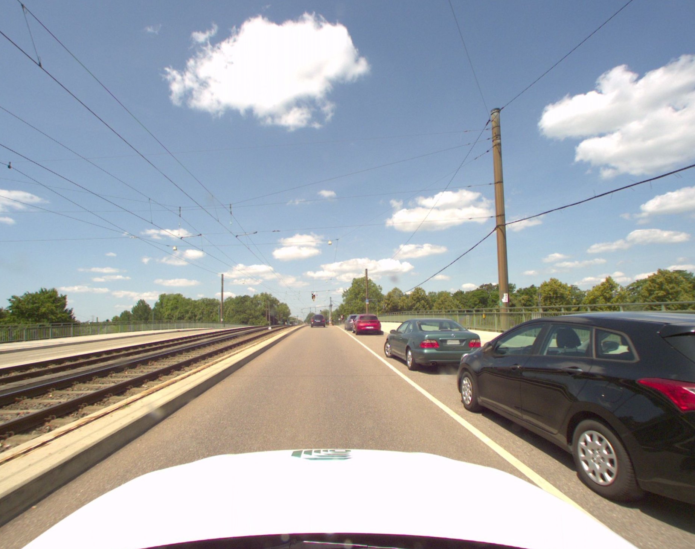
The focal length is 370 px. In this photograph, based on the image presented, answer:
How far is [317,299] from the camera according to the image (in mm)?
76679

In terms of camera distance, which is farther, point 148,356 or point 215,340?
point 215,340

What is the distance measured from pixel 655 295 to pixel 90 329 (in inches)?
3690

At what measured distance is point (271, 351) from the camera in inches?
565

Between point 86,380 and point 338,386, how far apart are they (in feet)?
18.1

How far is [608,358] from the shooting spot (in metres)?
3.20

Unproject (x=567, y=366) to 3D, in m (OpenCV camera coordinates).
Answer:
(2.04, 0.87, 3.55)

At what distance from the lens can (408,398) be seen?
256 inches

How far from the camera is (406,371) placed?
9.29 m

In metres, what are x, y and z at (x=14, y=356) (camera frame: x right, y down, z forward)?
(-15.38, 3.66, 15.25)

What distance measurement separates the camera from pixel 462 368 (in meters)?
6.04

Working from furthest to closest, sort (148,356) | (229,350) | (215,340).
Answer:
(215,340) → (229,350) → (148,356)

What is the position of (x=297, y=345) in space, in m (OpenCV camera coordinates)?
(-2.45, 3.35, 16.97)

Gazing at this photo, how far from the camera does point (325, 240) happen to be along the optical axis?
107 ft

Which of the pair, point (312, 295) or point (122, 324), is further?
point (312, 295)

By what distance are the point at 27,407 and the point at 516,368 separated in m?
7.12

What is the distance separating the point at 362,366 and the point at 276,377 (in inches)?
114

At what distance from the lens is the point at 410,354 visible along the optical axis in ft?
30.8

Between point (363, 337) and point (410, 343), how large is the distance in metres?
13.6

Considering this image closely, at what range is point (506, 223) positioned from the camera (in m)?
19.1

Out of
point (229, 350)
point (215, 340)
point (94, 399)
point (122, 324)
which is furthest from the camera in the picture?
point (122, 324)

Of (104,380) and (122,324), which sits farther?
(122,324)

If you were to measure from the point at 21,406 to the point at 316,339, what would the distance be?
16.1 meters
